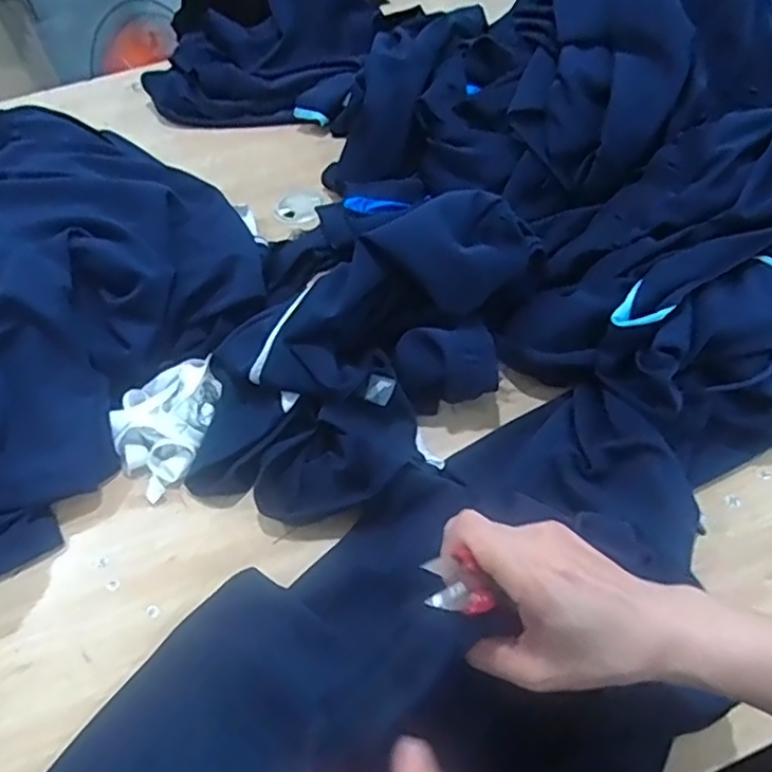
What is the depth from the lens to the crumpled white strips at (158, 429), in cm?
60.9
